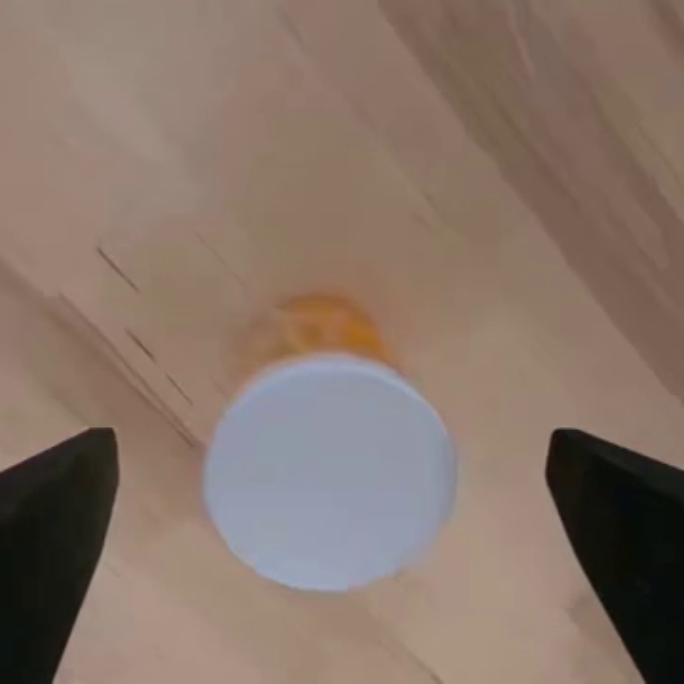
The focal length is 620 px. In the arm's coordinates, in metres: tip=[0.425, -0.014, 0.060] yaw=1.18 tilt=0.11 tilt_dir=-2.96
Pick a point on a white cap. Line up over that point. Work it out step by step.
White cap: pixel (331, 458)
Going straight down, the gripper lands at: (342, 451)
Error right in the image ≈ -0.001 m
Error up in the image ≈ 0.001 m
Image right, in the arm's axes = (cos(yaw), sin(yaw)) = (cos(1.18), sin(1.18)) = (0.381, 0.925)
Image up, in the arm's axes = (-sin(yaw), cos(yaw)) = (-0.925, 0.381)
Move = error right * image right + error up * image up = -0.001 * (0.381, 0.925) + 0.001 * (-0.925, 0.381) = (-0.001, -0.001) m
New position = tip + move = (0.425, -0.014) + (-0.001, -0.001) = (0.424, -0.015) m
Distance to move = sqrt((-0.001)^2 + (-0.001)^2) = 0.001 m
Lined up before the move (within 0.02 m)? 0.001 < 0.02, so yes
